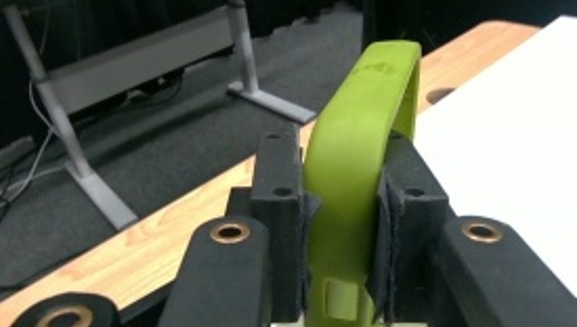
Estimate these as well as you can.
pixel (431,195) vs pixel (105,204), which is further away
Pixel (105,204).
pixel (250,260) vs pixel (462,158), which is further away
Pixel (462,158).
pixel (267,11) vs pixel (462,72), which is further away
Pixel (267,11).
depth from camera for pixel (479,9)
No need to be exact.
136 centimetres.
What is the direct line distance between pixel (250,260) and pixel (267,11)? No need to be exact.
243 centimetres.
